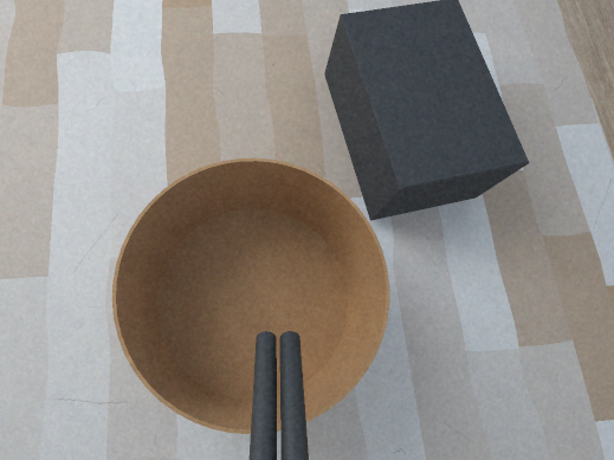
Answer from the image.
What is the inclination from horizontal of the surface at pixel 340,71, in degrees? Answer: 90
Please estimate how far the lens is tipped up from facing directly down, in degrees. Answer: 19
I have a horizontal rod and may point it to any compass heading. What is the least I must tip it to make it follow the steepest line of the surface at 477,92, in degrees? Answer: 0
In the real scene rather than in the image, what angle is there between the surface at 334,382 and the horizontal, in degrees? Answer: 87
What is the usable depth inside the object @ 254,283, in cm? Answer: 5.6
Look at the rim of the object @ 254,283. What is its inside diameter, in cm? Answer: 11.8
